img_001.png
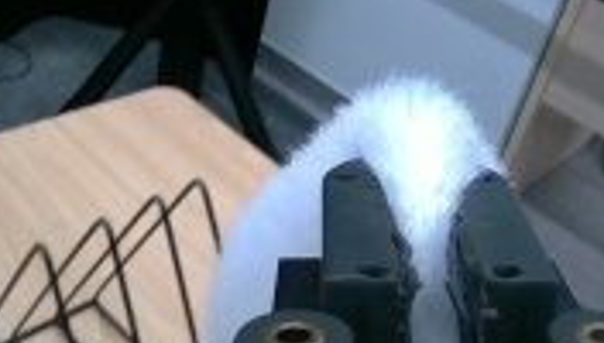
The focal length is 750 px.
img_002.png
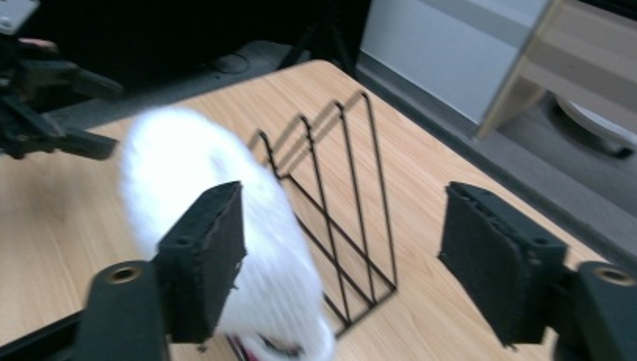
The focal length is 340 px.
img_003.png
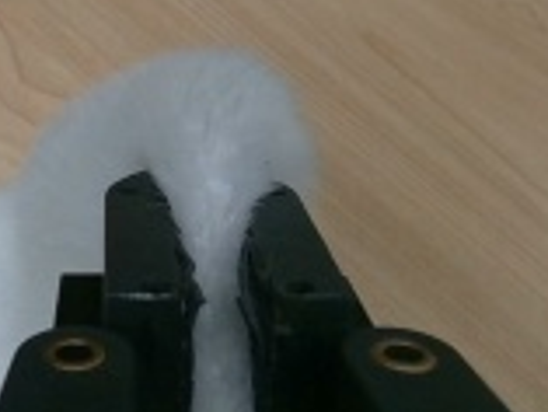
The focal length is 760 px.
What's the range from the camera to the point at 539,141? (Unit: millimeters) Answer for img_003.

Around 290 mm.

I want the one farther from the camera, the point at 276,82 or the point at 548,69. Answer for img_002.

The point at 548,69.

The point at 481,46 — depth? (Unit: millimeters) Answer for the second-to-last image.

The point at 481,46 sits about 1306 mm away.

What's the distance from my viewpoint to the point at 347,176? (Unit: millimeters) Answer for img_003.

Approximately 262 mm.

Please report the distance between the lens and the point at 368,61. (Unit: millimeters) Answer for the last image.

Roughly 286 mm from the viewpoint.

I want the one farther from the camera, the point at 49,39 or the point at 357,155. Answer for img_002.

I think the point at 49,39.

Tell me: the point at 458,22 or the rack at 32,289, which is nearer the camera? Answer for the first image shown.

The rack at 32,289 is closest.

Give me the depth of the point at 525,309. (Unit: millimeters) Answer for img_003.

Roughly 258 mm.

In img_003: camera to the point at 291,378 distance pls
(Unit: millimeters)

Maybe 82 mm.

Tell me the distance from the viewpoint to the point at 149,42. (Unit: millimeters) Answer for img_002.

1375 mm or so.

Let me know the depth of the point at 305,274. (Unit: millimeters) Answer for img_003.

Somewhere near 86 mm.

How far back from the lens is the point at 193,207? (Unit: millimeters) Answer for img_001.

Looks like 644 mm.

